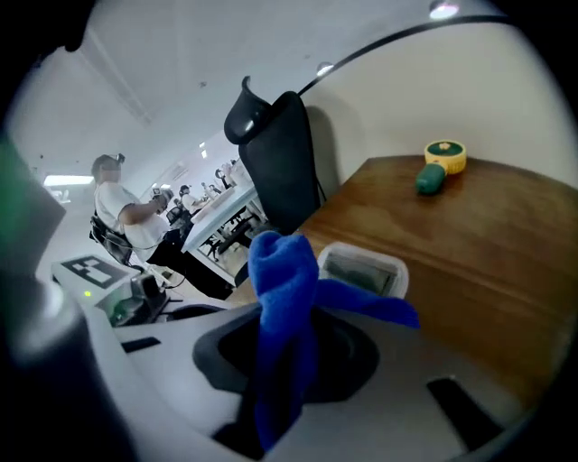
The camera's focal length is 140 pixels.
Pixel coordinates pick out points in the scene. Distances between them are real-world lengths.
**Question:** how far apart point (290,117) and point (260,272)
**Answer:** Roughly 43.7 cm

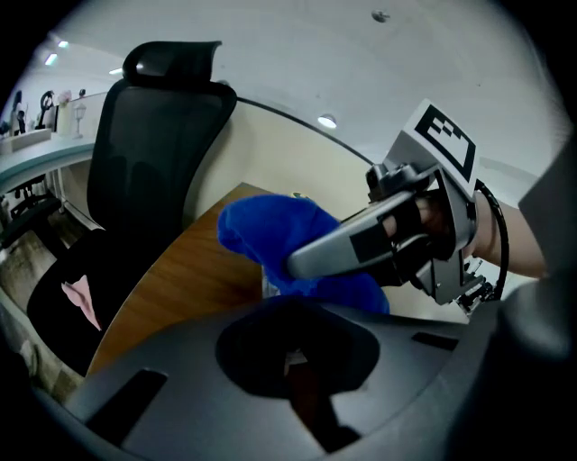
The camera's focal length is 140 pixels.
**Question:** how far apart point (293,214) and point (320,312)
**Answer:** Roughly 7.3 cm

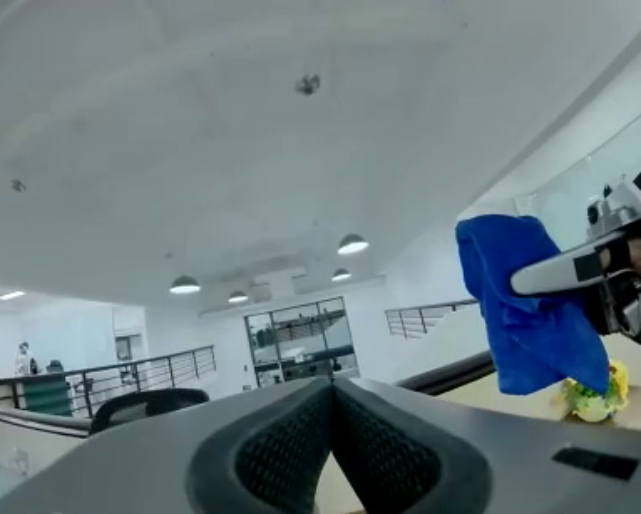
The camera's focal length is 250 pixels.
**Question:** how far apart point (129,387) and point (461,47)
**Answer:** Roughly 741.9 cm

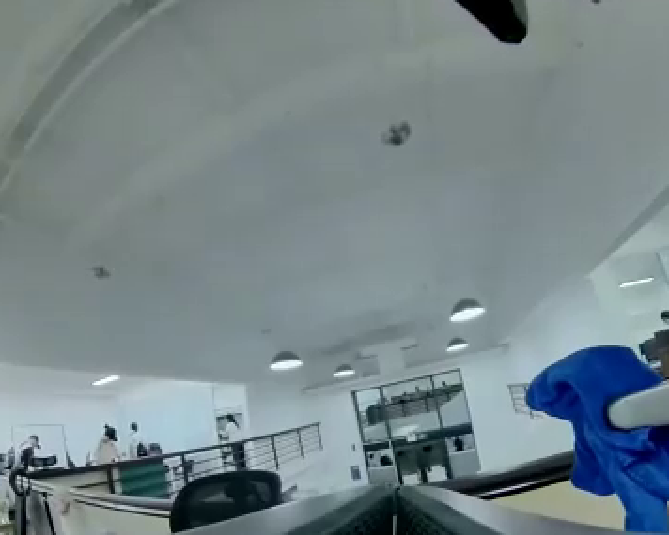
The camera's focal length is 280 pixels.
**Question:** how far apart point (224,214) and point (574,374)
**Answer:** Roughly 346.9 cm

